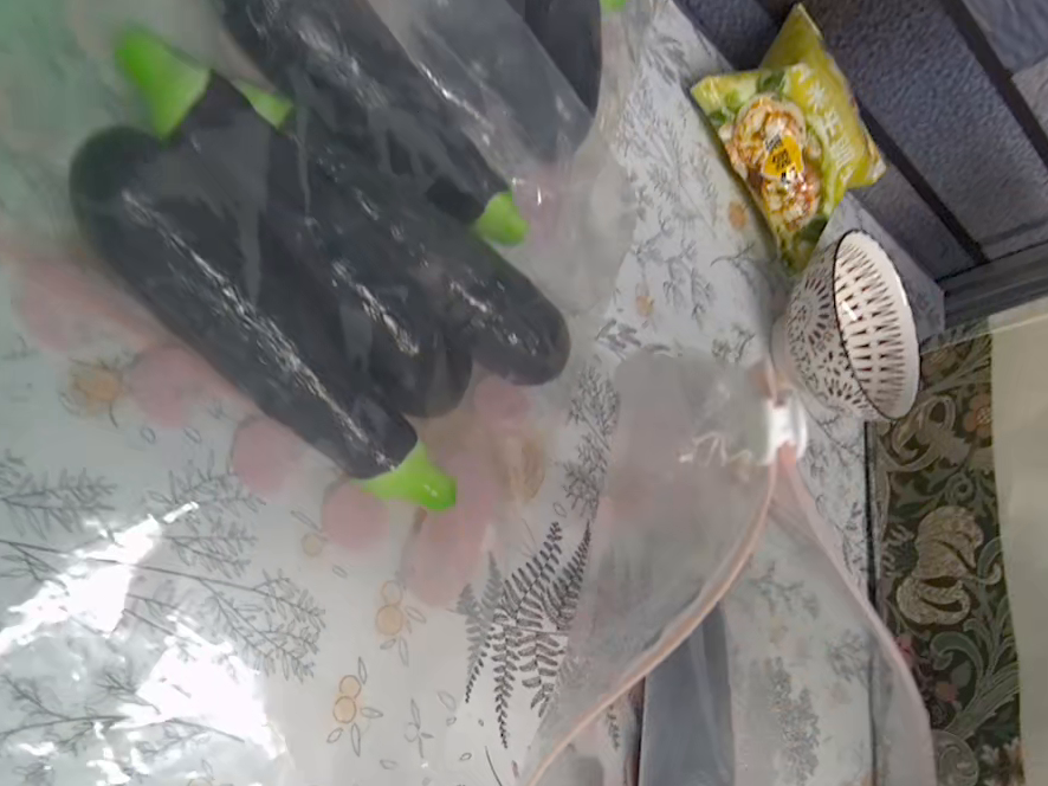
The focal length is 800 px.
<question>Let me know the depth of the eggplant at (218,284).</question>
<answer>~24.9 centimeters.</answer>
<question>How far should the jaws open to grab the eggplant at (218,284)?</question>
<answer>~4.0 centimeters.</answer>
